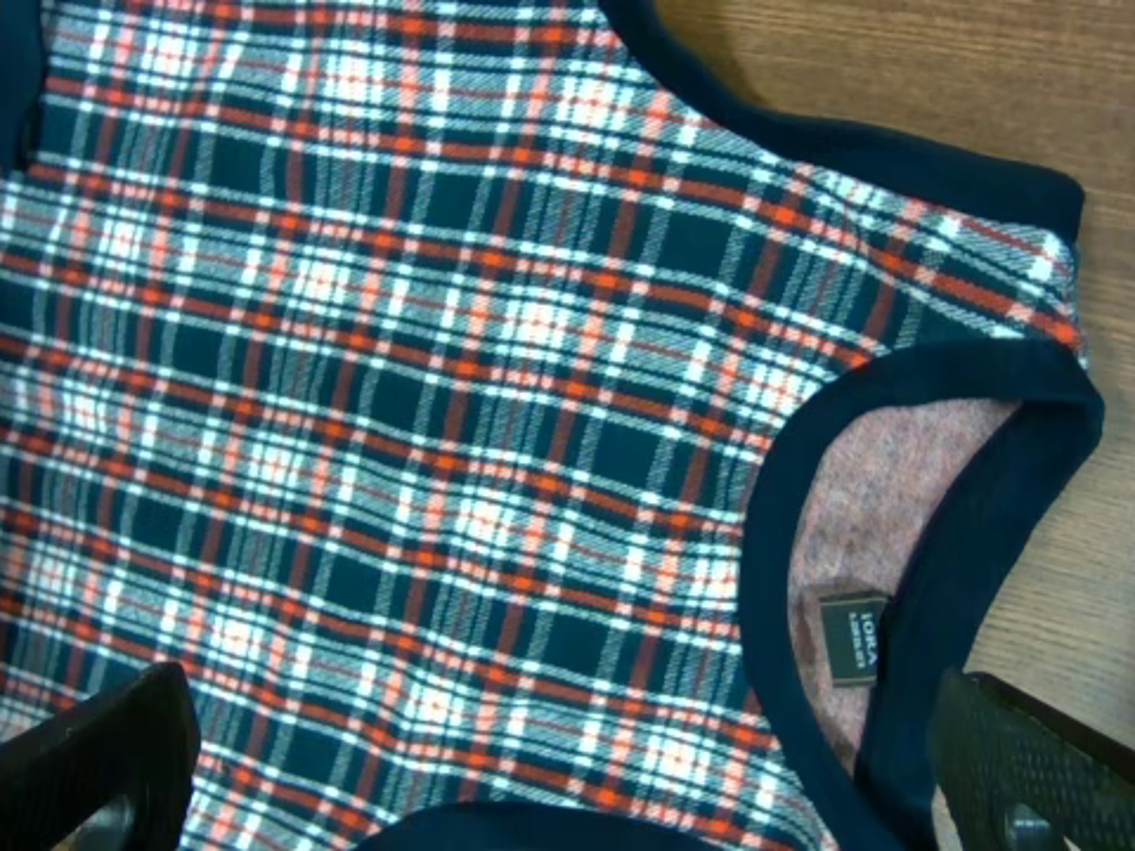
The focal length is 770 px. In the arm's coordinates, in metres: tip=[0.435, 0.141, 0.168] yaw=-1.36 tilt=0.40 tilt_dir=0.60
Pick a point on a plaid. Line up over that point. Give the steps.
Plaid: at (370, 341)
Where the gripper would land: (663, 495)
Gap right in the image: about -0.108 m
Gap up in the image: about 0.053 m
Image right, in the arm's axes = (cos(yaw), sin(yaw)) = (cos(-1.36), sin(-1.36)) = (0.209, -0.978)
Image up, in the arm's axes = (-sin(yaw), cos(yaw)) = (0.978, 0.209)
Move = gap right * image right + gap up * image up = -0.108 * (0.209, -0.978) + 0.053 * (0.978, 0.209) = (0.029, 0.117) m
New position = tip + move = (0.435, 0.141) + (0.029, 0.117) = (0.464, 0.258) m
Distance to move = sqrt(0.029^2 + 0.117^2) = 0.121 m
Lined up to begin with (within 0.02 m)? 0.121 >= 0.02, so no
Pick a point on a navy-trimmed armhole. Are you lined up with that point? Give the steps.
Navy-trimmed armhole: at (1017, 369)
Where the gripper would land: (663, 495)
Gap right in the image: about 0.102 m
Gap up in the image: about 0.043 m
Image right, in the arm's axes = (cos(yaw), sin(yaw)) = (cos(-1.36), sin(-1.36)) = (0.209, -0.978)
Image up, in the arm's axes = (-sin(yaw), cos(yaw)) = (0.978, 0.209)
Move = gap right * image right + gap up * image up = 0.102 * (0.209, -0.978) + 0.043 * (0.978, 0.209) = (0.063, -0.091) m
New position = tip + move = (0.435, 0.141) + (0.063, -0.091) = (0.498, 0.050) m
Distance to move = sqrt(0.063^2 + (-0.091)^2) = 0.111 m
Lined up (within 0.02 m)? 0.111 >= 0.02, so no
